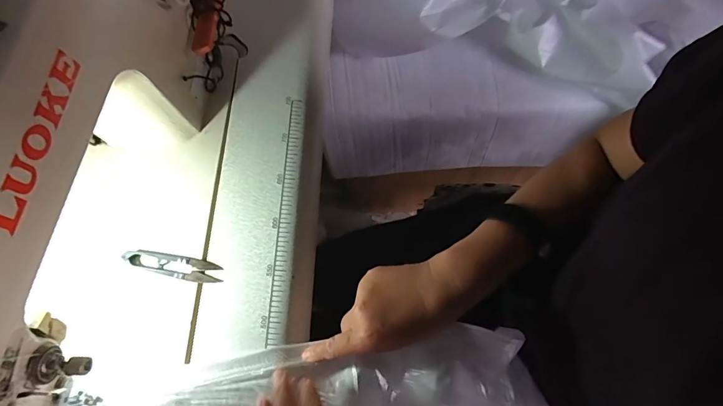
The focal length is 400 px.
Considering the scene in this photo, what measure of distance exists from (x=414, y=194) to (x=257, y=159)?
73.5 centimetres

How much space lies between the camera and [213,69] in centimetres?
49.3

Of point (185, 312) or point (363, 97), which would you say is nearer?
point (185, 312)

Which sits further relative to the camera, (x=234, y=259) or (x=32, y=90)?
(x=234, y=259)

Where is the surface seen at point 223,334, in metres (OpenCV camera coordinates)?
(-0.135, 0.128, 0.389)

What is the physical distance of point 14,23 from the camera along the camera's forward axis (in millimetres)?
249

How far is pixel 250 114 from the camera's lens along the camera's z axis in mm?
470

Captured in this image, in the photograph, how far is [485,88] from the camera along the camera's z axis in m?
0.686

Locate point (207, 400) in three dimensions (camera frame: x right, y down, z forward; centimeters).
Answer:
(-14.3, 18.4, 37.0)

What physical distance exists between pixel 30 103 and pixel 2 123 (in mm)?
21

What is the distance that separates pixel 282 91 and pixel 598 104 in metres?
0.569

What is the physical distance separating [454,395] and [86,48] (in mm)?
419

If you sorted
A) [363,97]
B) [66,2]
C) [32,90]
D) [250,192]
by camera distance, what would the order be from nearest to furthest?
[32,90], [66,2], [250,192], [363,97]

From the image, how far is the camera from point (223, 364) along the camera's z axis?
378 mm

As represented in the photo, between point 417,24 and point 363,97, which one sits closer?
point 417,24

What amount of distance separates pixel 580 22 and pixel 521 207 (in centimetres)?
47.1

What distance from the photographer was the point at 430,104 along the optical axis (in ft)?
2.265

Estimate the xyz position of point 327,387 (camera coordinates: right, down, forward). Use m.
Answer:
(-0.033, 0.178, 0.384)

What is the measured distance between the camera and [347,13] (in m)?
0.630

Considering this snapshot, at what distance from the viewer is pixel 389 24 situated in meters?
0.639

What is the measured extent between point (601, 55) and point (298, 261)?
60.0 cm

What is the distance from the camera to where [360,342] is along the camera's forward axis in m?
0.340

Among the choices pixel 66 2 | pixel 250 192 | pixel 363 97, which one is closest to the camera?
pixel 66 2
